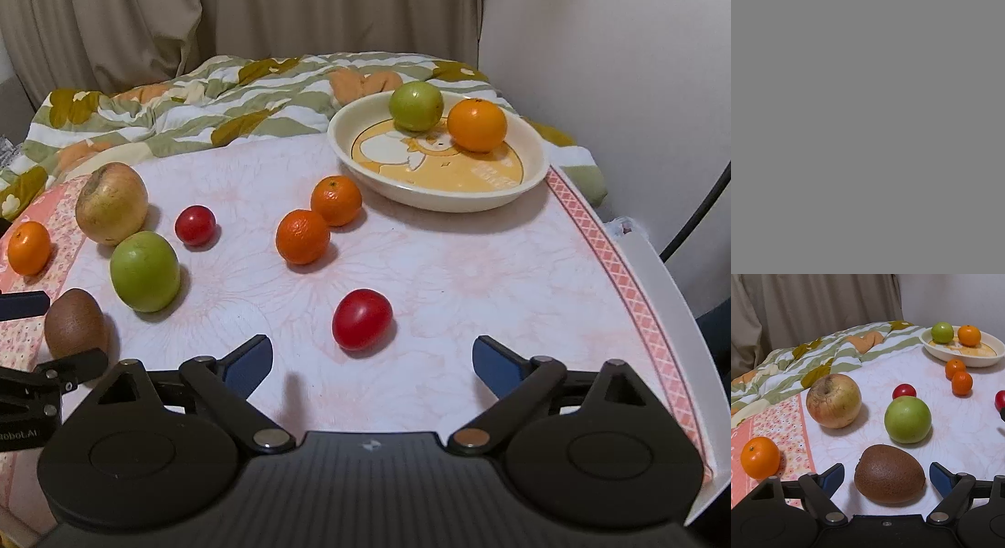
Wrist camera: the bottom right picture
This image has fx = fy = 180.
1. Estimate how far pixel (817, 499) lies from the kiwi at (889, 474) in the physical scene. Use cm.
7.4 centimetres
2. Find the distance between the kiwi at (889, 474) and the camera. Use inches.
5.3 inches
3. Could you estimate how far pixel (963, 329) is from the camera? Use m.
0.336 metres
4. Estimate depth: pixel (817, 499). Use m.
0.075 metres
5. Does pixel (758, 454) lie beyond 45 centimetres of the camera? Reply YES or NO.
NO
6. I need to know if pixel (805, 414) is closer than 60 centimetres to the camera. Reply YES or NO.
YES
